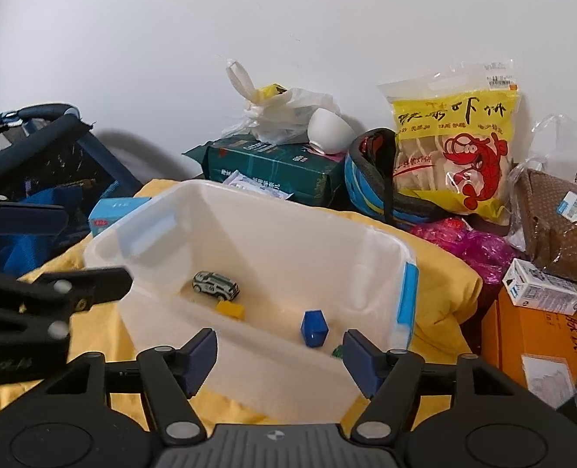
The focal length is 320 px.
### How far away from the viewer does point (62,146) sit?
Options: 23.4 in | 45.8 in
23.4 in

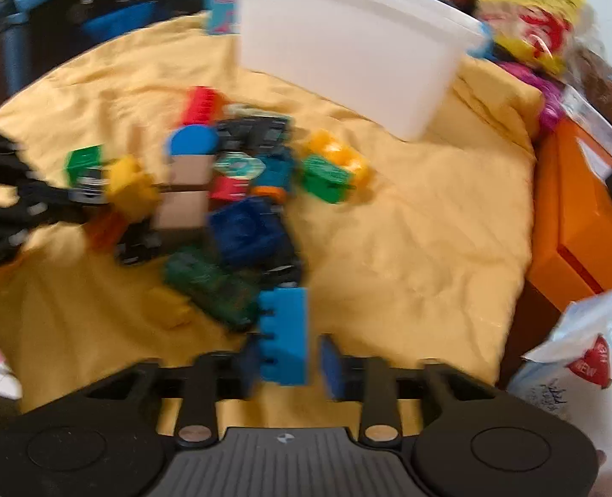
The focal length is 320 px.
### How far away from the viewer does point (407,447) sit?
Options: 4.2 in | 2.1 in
2.1 in

